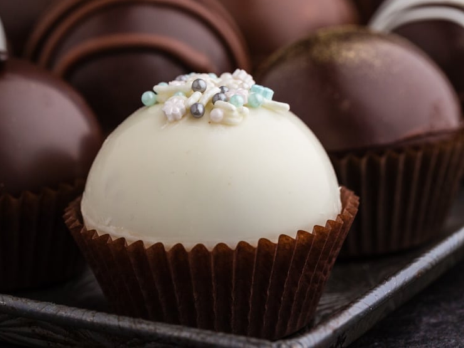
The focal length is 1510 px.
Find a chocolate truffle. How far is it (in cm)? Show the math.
Location: (212, 210)
Edge pixels: (92, 165), (335, 255)
Span in the image = √((335 − 92)² + (255 − 165)²) = 259 px
Real span ≈ 3.4 cm
Depth = focal length × real span / span in the image = 1510 × 3.4 / 259 = 19.8 cm
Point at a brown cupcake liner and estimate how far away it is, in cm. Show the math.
Location: (219, 276)
Edge pixels: (94, 273), (327, 276)
Span in the image = √((327 − 94)² + (276 − 273)²) = 233 px
Real span ≈ 3.1 cm
Depth = focal length × real span / span in the image = 1510 × 3.1 / 233 = 20.1 cm
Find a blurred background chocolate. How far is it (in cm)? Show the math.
Location: (133, 40)
Edge pixels: (26, 51), (237, 29)
Span in the image = √((237 − 26)² + (51 − 29)²) = 212 px
Real span ≈ 3.5 cm
Depth = focal length × real span / span in the image = 1510 × 3.5 / 212 = 24.9 cm
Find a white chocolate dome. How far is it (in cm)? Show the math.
Location: (210, 180)
Edge pixels: (86, 184), (335, 174)
Span in the image = √((335 − 86)² + (184 − 174)²) = 249 px
Real span ≈ 3.3 cm
Depth = focal length × real span / span in the image = 1510 × 3.3 / 249 = 20.0 cm
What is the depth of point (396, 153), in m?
0.230
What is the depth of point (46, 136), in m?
0.222
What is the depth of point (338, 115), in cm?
22.9
